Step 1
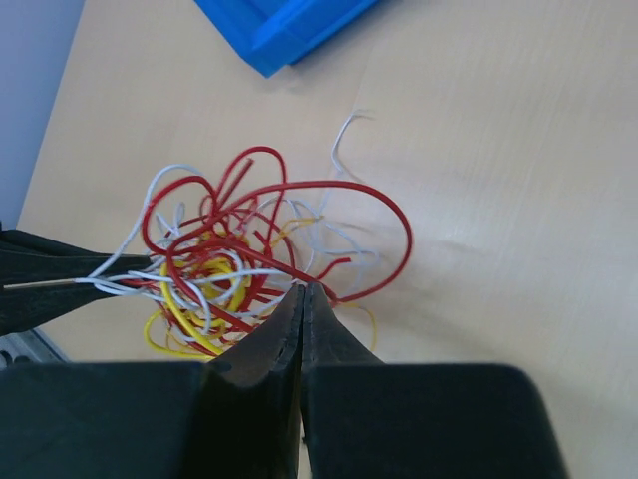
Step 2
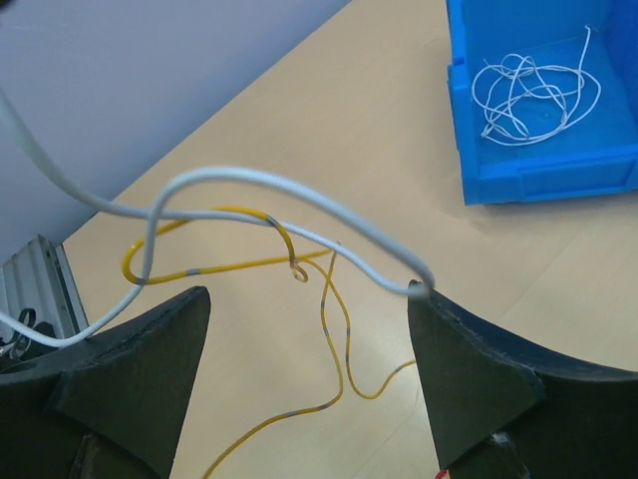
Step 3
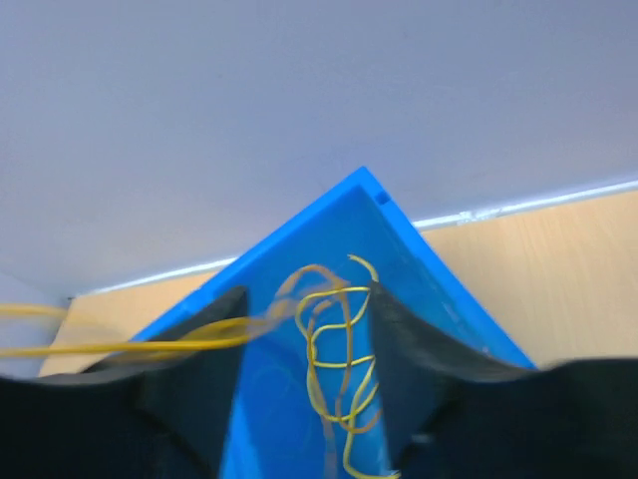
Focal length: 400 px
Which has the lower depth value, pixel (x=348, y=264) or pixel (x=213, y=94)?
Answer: pixel (x=213, y=94)
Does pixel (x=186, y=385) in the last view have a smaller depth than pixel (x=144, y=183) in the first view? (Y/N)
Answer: Y
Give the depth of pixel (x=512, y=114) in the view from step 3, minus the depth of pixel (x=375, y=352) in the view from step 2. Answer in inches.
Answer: -1.7 inches
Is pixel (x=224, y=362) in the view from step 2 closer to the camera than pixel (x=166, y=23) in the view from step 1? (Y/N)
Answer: Y
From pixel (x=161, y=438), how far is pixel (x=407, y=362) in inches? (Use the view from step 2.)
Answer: 8.6 inches
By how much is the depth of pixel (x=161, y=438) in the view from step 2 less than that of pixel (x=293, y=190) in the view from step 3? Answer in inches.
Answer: 9.8 inches
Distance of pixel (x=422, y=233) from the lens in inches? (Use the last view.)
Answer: 14.3 inches
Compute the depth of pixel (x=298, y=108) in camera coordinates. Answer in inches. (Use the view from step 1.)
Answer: 13.0 inches
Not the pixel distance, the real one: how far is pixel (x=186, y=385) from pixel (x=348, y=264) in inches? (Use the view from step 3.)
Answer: 9.5 inches
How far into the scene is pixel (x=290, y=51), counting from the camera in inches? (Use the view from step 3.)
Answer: 9.5 inches
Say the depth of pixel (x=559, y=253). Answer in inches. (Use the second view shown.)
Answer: 11.6 inches
